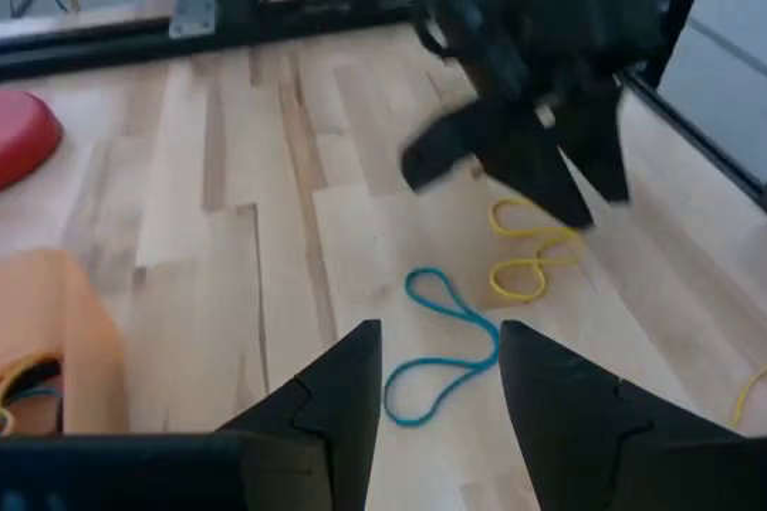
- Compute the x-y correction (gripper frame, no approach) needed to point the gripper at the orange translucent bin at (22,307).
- 22.0 cm to the left, then 5.6 cm down.
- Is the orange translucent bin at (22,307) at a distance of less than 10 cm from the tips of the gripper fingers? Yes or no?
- No.
